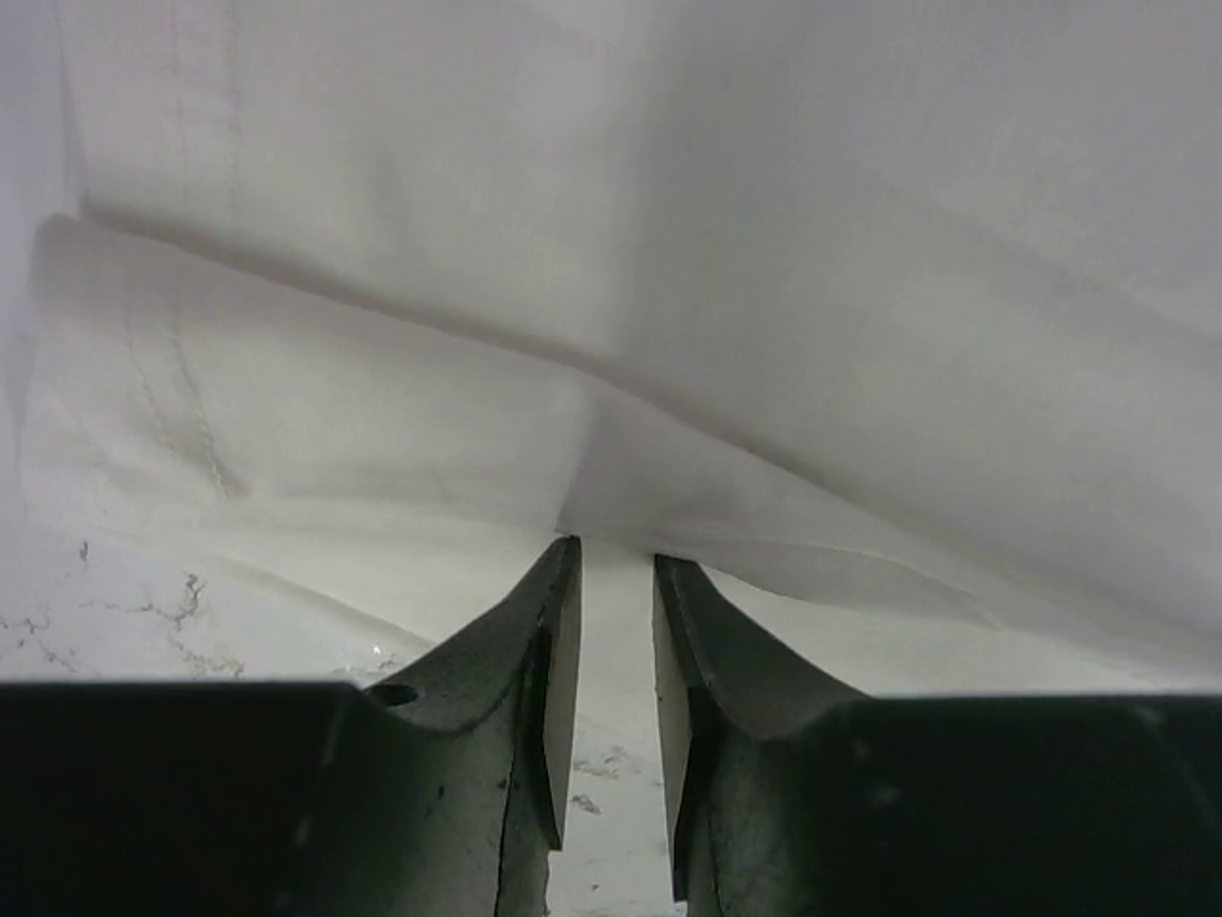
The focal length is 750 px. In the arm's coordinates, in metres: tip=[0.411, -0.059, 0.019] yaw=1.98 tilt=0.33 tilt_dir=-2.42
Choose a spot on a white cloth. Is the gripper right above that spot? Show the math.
White cloth: at (816, 300)
Going straight down, the gripper lands at: (617, 535)
Gap right in the picture ≈ 0.033 m
Gap up in the picture ≈ 0.052 m
Picture right, in the arm's axes = (cos(yaw), sin(yaw)) = (cos(1.98), sin(1.98)) = (-0.398, 0.917)
Picture up, in the arm's axes = (-sin(yaw), cos(yaw)) = (-0.917, -0.398)
Move = gap right × picture right + gap up × picture up = 0.033 × (-0.398, 0.917) + 0.052 × (-0.917, -0.398) = (-0.061, 0.010) m
Target = tip + move = (0.411, -0.059) + (-0.061, 0.010) = (0.350, -0.049) m
Length of the move = √((-0.061)² + 0.010²) = 0.062 m
Lined up (within 0.02 m)? 0.062 ≥ 0.02, so no
